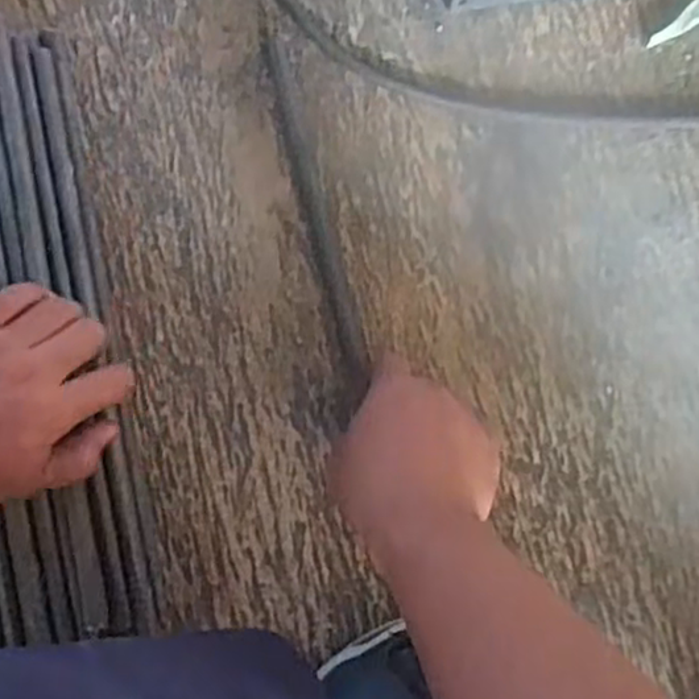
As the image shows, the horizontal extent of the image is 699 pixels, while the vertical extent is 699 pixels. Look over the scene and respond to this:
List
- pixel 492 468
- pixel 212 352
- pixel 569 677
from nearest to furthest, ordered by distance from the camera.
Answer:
pixel 569 677
pixel 492 468
pixel 212 352

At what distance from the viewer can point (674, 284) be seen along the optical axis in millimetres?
581

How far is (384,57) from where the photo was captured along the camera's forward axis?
22.12 inches

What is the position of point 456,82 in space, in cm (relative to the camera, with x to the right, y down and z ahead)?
(7.0, -17.3, 56.8)

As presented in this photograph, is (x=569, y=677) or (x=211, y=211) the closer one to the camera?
(x=569, y=677)

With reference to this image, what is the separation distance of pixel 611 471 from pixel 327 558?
0.187 meters

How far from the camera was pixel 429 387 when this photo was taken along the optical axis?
48.1 cm

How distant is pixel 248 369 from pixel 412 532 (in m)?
0.184

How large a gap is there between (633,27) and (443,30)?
12.9cm

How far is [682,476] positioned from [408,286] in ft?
0.698

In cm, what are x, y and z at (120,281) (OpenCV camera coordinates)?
(-13.9, -4.1, 53.3)

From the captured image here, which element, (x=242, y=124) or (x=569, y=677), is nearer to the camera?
(x=569, y=677)

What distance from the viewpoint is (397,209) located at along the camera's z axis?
559 mm

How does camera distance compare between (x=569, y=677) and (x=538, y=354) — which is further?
(x=538, y=354)

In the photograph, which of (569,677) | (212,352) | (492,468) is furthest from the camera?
(212,352)

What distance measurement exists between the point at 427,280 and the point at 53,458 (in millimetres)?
248

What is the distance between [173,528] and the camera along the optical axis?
0.536 meters

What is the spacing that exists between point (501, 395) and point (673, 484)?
12.4 cm

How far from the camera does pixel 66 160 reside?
51.3 cm

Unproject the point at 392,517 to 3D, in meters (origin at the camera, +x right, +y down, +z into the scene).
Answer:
(0.019, 0.076, 0.411)

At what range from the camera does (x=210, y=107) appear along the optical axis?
1.785 ft

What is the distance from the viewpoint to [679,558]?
579 mm

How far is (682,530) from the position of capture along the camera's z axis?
579mm
